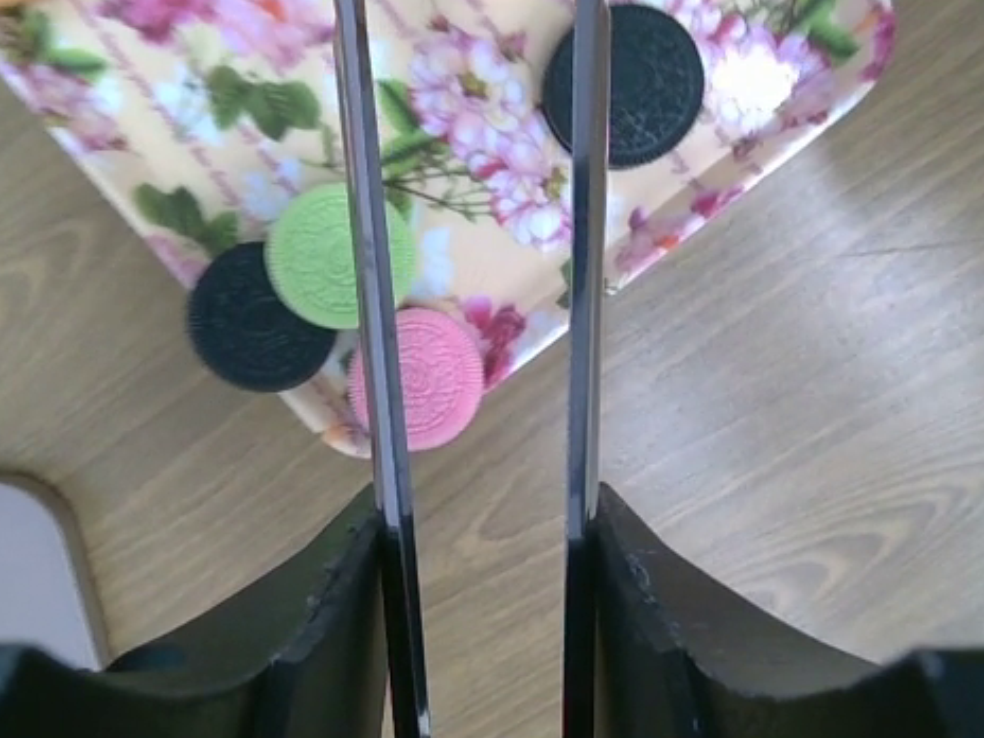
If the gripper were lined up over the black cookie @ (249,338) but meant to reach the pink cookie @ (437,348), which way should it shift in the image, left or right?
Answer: Right.
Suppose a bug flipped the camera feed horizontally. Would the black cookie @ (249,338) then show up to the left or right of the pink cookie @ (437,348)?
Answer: Right.
